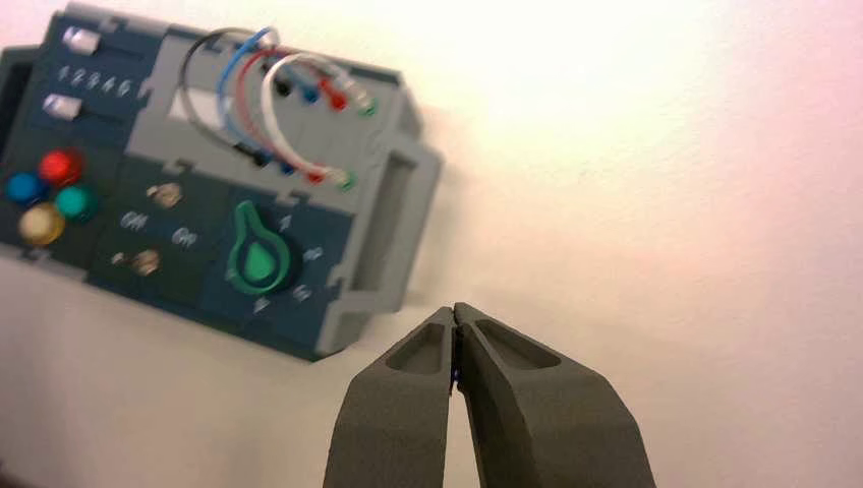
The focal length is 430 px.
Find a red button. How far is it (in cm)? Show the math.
Pixel: (61, 167)
Edge pixels: (60, 149), (60, 187)
Apparent size = 187 - 149 = 38 px
Actual size: about 3.0 cm
Depth = focal length * actual size / apparent size = 430 * 3.0 / 38 = 33.9 cm
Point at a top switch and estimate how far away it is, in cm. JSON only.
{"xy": [79, 38], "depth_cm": 34.3}
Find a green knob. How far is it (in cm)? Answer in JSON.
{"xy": [259, 258], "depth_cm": 29.4}
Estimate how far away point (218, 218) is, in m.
0.324
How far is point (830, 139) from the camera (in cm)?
34.5
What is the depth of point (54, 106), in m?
0.341
